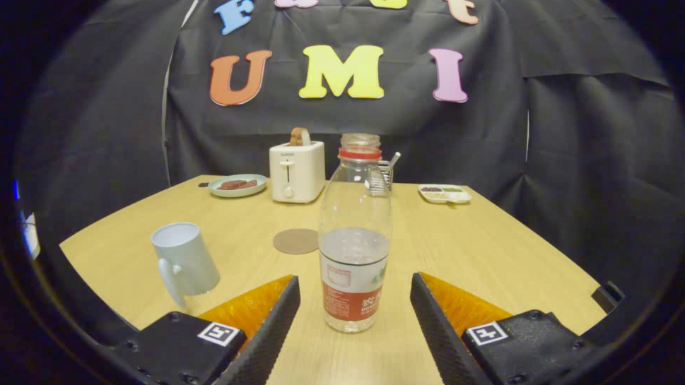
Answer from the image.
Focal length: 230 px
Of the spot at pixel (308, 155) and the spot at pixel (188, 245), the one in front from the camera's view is the spot at pixel (188, 245).
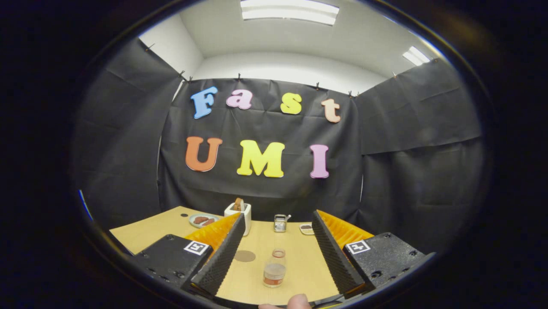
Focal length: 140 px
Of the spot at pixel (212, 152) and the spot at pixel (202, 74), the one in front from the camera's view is the spot at pixel (212, 152).
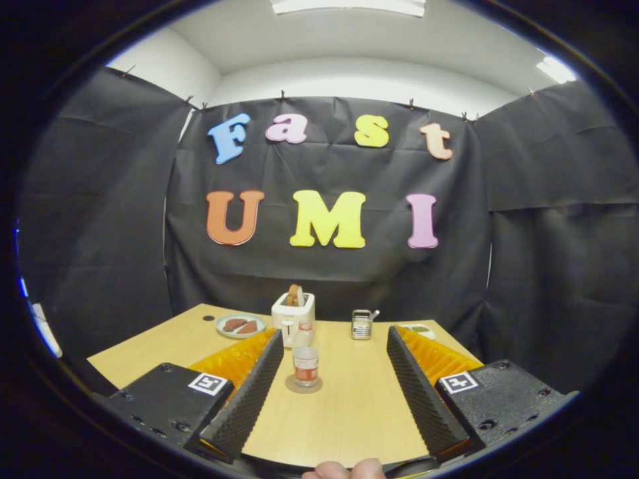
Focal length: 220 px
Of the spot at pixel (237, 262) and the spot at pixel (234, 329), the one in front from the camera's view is the spot at pixel (234, 329).
